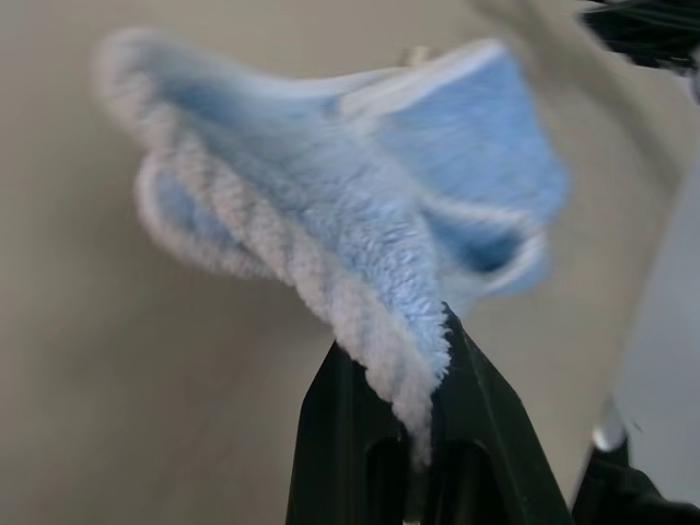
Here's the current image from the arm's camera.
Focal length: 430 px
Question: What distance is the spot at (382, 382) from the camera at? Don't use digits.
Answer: six centimetres

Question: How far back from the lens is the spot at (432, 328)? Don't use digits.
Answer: seven centimetres

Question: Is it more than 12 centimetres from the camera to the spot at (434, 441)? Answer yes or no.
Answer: no

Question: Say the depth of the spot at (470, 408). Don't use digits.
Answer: six centimetres

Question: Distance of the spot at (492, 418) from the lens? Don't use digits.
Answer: six centimetres

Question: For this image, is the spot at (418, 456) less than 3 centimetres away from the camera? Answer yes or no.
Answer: no

